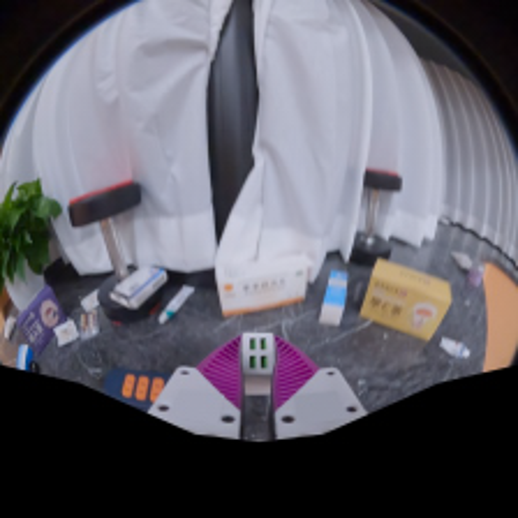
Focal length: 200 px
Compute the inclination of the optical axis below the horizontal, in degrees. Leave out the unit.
28
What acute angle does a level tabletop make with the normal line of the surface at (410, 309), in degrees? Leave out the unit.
1
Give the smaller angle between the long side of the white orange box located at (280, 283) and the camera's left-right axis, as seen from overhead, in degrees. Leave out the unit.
16
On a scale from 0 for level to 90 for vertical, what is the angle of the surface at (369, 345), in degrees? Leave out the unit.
0
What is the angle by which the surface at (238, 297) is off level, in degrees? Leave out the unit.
88
